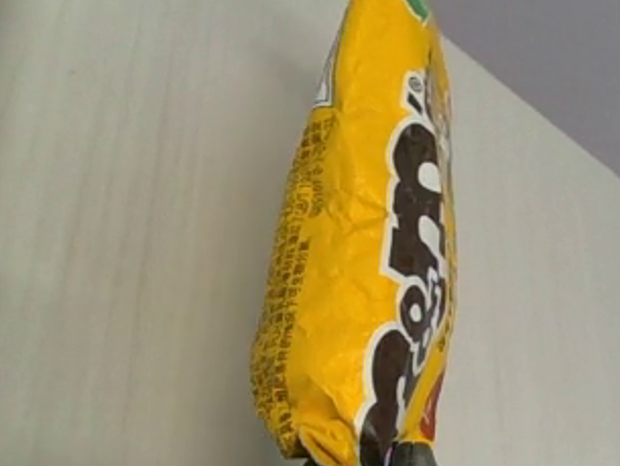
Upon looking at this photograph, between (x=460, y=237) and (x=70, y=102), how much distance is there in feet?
0.389

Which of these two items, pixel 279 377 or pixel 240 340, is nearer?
pixel 279 377

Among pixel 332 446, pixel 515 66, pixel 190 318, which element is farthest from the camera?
pixel 515 66

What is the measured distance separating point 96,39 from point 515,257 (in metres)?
0.141

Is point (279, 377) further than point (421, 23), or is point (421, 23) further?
point (421, 23)

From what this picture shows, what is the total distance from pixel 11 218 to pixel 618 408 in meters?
0.204

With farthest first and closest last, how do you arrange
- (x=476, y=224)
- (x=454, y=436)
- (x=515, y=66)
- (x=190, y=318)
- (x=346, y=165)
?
(x=515, y=66)
(x=476, y=224)
(x=454, y=436)
(x=190, y=318)
(x=346, y=165)

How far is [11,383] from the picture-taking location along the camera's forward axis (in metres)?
0.146

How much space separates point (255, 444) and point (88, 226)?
52 millimetres

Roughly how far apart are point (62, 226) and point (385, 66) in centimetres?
6.4

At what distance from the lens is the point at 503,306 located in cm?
25.4

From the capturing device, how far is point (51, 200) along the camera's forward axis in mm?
165

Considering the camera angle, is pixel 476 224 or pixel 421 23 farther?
pixel 476 224

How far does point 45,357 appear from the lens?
0.152 metres

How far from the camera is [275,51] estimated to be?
0.225 meters

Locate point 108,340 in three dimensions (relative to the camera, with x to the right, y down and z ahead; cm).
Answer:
(-3.5, 2.0, 16.1)

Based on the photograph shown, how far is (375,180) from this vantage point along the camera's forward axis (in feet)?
0.454

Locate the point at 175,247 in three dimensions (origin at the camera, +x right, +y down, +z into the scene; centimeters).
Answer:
(-2.6, 0.3, 18.0)

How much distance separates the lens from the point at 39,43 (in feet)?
0.581

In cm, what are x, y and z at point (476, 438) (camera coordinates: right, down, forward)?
(4.3, 5.3, 22.1)

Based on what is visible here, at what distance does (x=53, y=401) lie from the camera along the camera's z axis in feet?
0.490

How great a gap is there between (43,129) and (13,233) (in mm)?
23

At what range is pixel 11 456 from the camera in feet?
0.461
